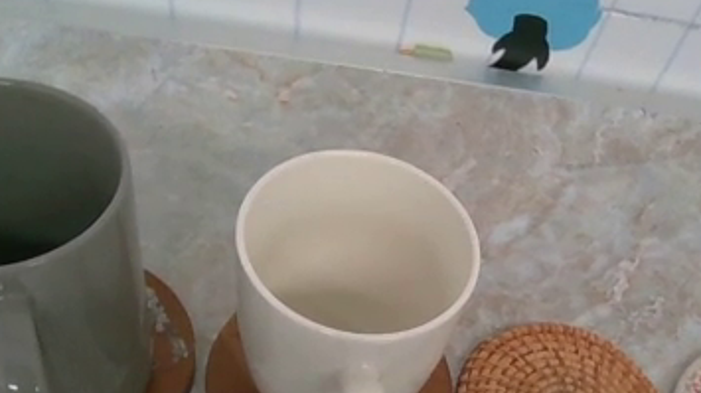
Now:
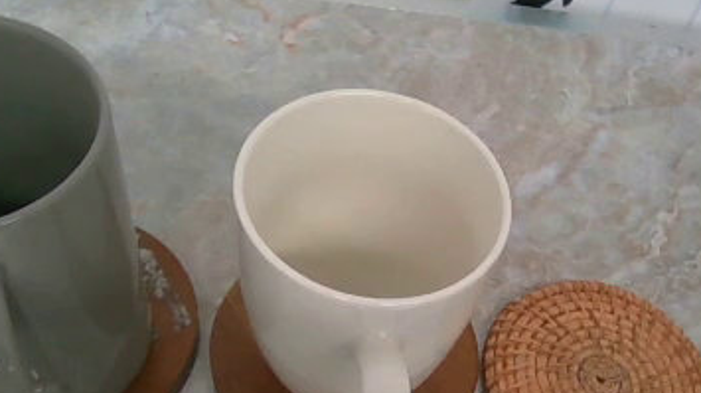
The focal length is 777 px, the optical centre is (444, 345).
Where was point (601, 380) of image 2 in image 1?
out of view
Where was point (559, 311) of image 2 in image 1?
[528, 350]
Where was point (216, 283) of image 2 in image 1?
[211, 319]
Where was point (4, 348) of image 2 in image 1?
[33, 371]
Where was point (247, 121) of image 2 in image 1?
[243, 171]
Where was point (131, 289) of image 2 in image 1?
[138, 322]
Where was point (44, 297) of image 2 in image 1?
[65, 327]
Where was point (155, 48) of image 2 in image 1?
[159, 102]
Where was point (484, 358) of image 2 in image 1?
[458, 392]
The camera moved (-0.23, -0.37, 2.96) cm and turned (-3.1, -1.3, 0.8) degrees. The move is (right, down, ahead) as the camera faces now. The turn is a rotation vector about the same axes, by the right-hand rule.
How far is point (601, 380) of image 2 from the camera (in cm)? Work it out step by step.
Match in image 1: out of view, so can't triangulate
Depth ≈ 34.0 cm
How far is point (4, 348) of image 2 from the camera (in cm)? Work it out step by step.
Match in image 1: (33, 371)
Lens distortion: small
With the camera's turn undone = (33, 371) rotated by (3.1, 1.3, -0.8) degrees = (56, 334)
Parallax in x = 56 - 4 = 52 px
Pixels from centre = 56 - 444 = -388 px
Depth = (focal length · move right - pixels from centre · move ahead) / parallax = (777 · (-0.23) - (-388) · 2.96) / 52 = (-178.71 - (-1148.48)) / 52 = 969.77 / 52 = 18.6 cm
